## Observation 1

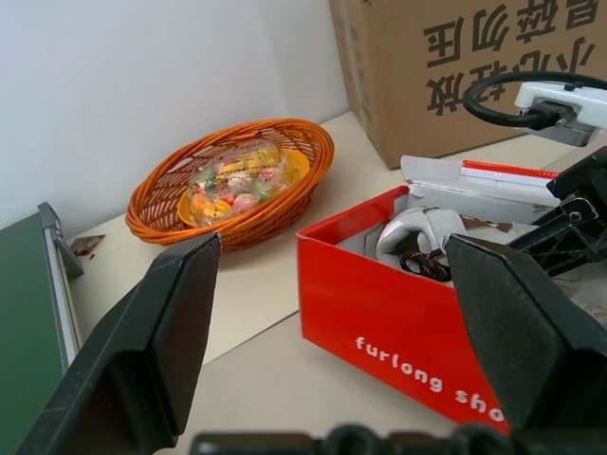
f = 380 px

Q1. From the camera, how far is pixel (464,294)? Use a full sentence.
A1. The camera sees pixel (464,294) at a depth of 0.094 metres.

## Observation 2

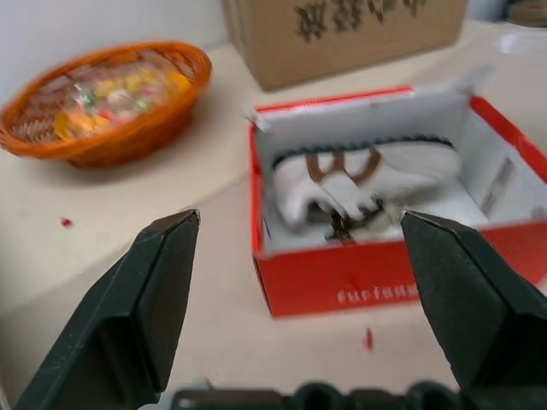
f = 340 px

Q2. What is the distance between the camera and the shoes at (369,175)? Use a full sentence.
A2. The shoes at (369,175) appears at a camera distance of 0.271 metres.

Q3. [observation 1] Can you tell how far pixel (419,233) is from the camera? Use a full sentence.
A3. Pixel (419,233) is at a depth of 0.285 metres.

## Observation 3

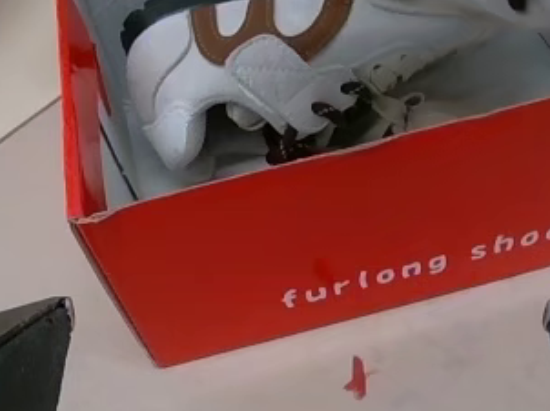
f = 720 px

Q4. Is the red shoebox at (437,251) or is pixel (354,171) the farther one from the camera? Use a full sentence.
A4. Checking the red shoebox at (437,251) against pixel (354,171), the farther from the camera turns out to be the red shoebox at (437,251).

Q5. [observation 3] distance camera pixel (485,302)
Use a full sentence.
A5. Pixel (485,302) sits 0.245 metres from the camera.

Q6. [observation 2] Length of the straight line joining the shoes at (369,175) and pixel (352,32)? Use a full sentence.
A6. A string stretched from the shoes at (369,175) to pixel (352,32) would measure 0.301 metres.

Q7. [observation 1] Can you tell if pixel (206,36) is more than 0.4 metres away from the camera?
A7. yes

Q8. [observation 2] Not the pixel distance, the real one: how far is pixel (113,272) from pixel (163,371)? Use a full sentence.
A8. The Euclidean distance from pixel (113,272) to pixel (163,371) measures 0.024 metres.

